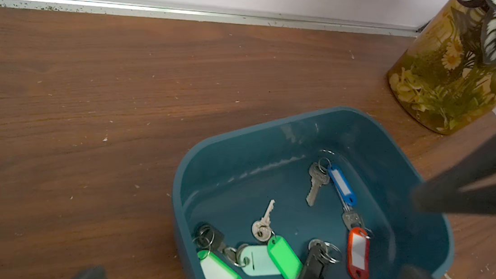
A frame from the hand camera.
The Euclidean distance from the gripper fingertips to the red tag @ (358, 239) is 0.26 metres.
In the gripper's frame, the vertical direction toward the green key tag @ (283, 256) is down.
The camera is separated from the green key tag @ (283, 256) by 0.28 metres.
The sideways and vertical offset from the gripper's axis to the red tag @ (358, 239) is 0.12 metres to the right and 0.17 metres down.
